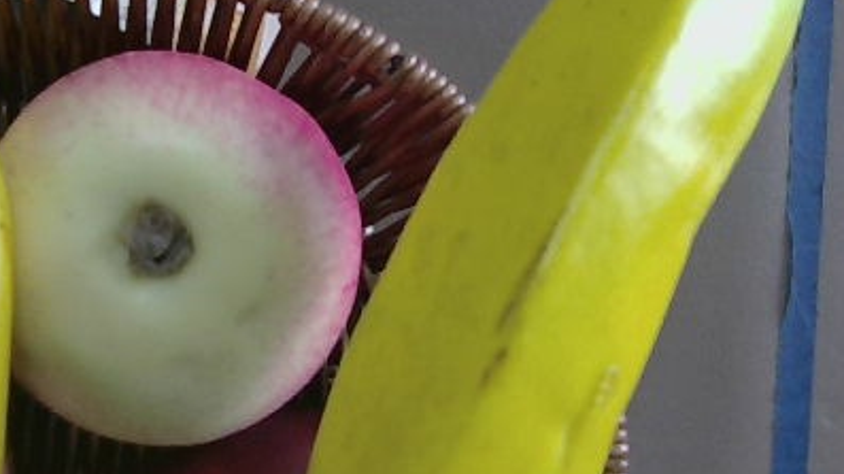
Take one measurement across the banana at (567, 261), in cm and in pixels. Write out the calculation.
Real size: about 3.3 cm
Edges: (422, 197), (667, 305)
Size in the image = sqrt((667 - 422)^2 + (305 - 197)^2) = 268 px
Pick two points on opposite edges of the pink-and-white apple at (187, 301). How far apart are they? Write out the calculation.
Real size: about 7.5 cm
Edges: (172, 51), (196, 444)
Size in the image = sqrt((196 - 172)^2 + (444 - 51)^2) = 394 px
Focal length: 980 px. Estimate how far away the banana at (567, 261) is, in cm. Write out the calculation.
Depth = focal length * real size / size in the image = 980 * 3.3 / 268 = 12.1 cm
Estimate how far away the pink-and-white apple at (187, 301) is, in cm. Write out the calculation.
Depth = focal length * real size / size in the image = 980 * 7.5 / 394 = 18.7 cm
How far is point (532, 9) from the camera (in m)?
0.264
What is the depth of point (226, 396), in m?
0.178
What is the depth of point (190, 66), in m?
0.194
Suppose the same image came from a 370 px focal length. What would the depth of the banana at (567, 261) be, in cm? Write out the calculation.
Depth = focal length * real size / size in the image = 370 * 3.3 / 268 = 4.6 cm
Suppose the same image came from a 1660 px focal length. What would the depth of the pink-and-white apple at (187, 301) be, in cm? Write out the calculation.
Depth = focal length * real size / size in the image = 1660 * 7.5 / 394 = 31.6 cm
